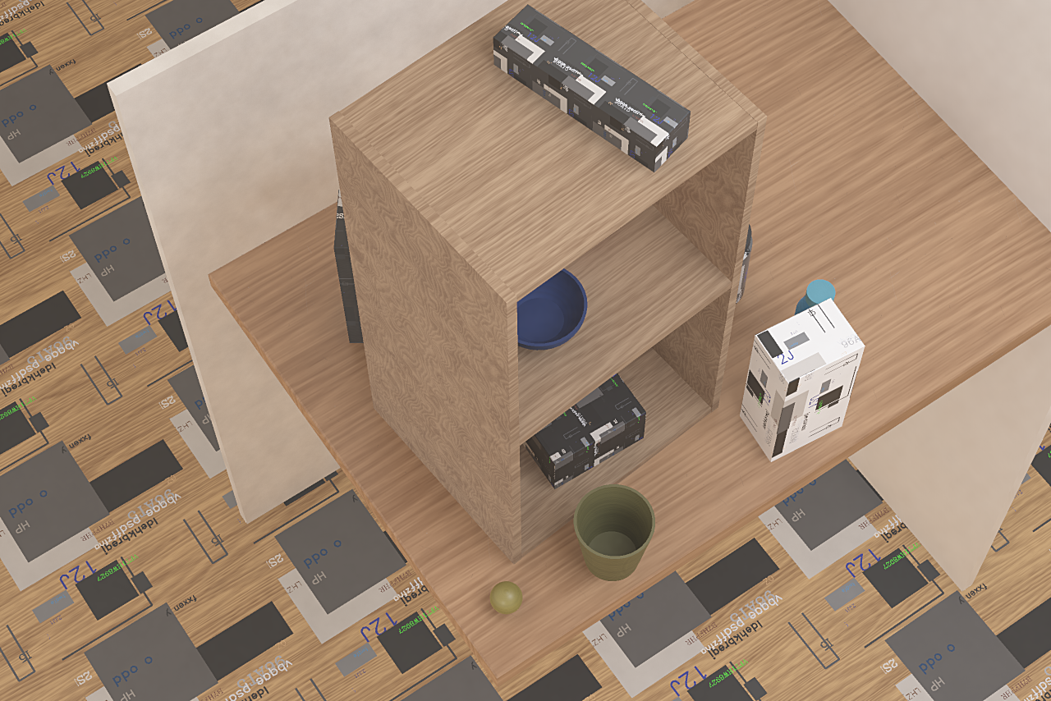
What's the 3D distance the spot at (412, 409) to the cup at (613, 530)?
0.8 ft
The cup at (613, 530) closer than 3 ft to the lens?
nope
how much farther is the spot at (412, 409) compared to the spot at (550, 1)
0.9 ft
In this picture, how far from the camera is the ball at (506, 597)?
6.8 ft
How far back from the lens is the box at (800, 379)?
6.7 ft
Guess how far the spot at (647, 399) is from the lens.
7.2 ft
Estimate how far from the lens the spot at (425, 533) is.
7.0 ft
